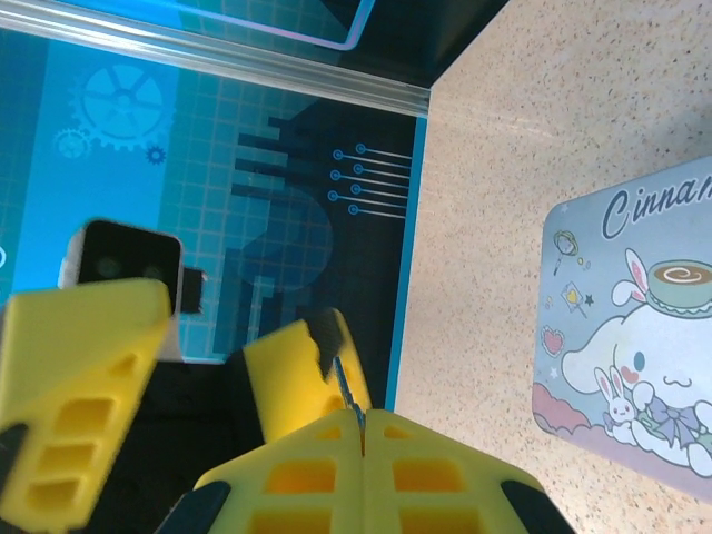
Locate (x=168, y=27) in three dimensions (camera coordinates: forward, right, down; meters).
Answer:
(0.669, -0.293, -0.379)

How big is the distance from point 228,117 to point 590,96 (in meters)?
0.565

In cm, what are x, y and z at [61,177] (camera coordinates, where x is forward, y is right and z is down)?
(66.3, -45.5, -14.5)

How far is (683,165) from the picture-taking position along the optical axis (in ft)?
0.579

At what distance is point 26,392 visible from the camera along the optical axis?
8.6 centimetres

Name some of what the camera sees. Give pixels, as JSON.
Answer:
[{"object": "key", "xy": [345, 388]}]

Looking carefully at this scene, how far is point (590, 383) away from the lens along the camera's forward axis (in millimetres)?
211

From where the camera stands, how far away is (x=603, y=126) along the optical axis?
327 mm

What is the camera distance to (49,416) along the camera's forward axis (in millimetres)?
89

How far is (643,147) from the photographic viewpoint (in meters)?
0.288

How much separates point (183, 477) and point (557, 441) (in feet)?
0.934

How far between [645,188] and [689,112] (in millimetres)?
114

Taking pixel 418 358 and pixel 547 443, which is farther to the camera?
pixel 418 358

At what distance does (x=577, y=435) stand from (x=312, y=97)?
69.3 cm

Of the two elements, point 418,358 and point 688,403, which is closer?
point 688,403

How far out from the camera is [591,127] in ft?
1.116

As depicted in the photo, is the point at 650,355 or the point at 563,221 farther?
the point at 563,221

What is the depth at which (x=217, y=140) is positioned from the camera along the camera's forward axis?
0.720m
